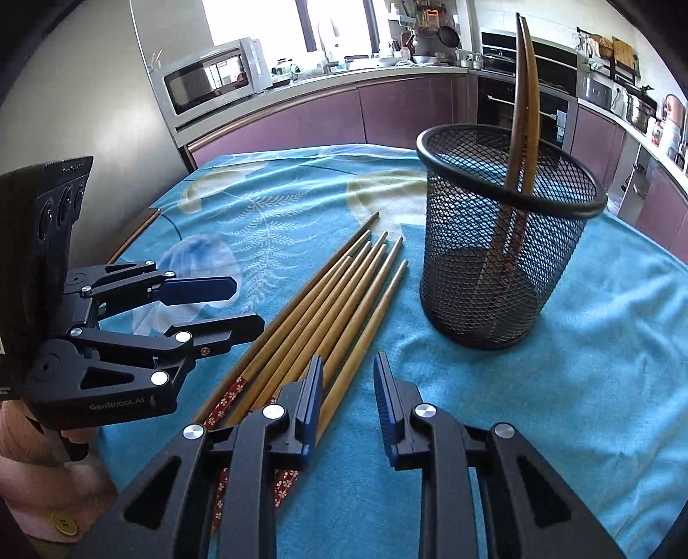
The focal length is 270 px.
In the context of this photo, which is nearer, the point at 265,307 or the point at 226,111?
the point at 265,307

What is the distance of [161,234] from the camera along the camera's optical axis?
0.29 m

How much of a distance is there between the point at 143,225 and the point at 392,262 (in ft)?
1.28

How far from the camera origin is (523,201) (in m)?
0.06

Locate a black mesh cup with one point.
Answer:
(494, 280)

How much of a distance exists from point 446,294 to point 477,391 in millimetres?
54

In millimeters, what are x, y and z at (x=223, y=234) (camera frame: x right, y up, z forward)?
(-128, 67, 252)

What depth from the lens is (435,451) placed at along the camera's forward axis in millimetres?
59

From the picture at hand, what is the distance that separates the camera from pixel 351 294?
0.17 m

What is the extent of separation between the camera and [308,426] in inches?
3.04

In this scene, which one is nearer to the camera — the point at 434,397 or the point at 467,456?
the point at 467,456

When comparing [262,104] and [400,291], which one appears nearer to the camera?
[400,291]

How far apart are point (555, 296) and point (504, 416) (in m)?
0.10

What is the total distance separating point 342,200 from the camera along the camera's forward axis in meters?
0.25

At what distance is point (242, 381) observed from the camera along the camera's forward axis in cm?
14.0

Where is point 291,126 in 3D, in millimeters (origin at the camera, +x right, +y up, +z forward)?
(-181, 576, 740)

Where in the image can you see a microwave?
[211,79]

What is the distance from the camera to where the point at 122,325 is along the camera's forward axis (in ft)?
0.64
